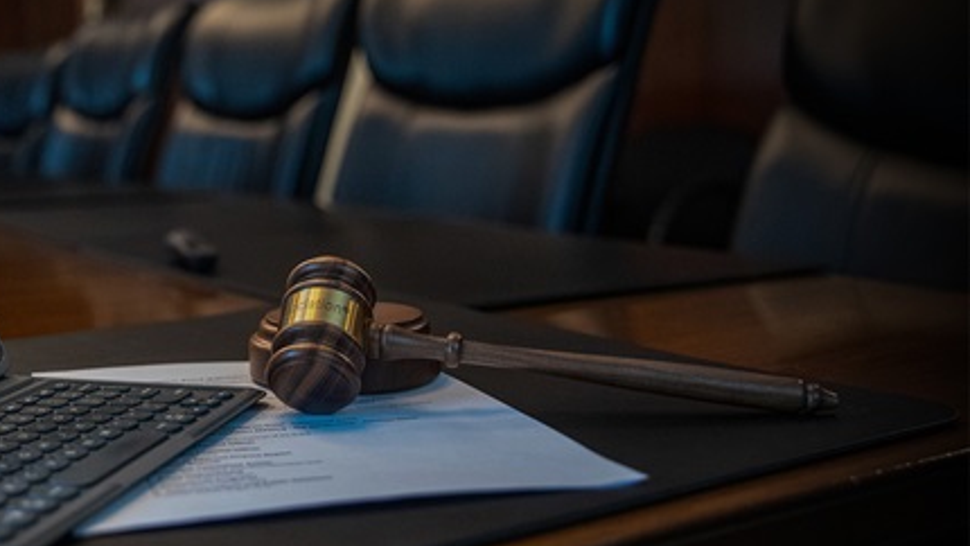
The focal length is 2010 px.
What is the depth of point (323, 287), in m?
0.77
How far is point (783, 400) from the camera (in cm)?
71.9
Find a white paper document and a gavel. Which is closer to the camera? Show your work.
White paper document: pixel (353, 452), depth ≈ 69.6 cm
Gavel: pixel (407, 353), depth ≈ 77.1 cm
Depths: 69.6 < 77.1
Answer: white paper document
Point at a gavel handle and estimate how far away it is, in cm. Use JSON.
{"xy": [616, 371], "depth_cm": 74.6}
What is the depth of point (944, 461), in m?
0.68
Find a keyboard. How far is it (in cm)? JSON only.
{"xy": [16, 465], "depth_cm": 66.2}
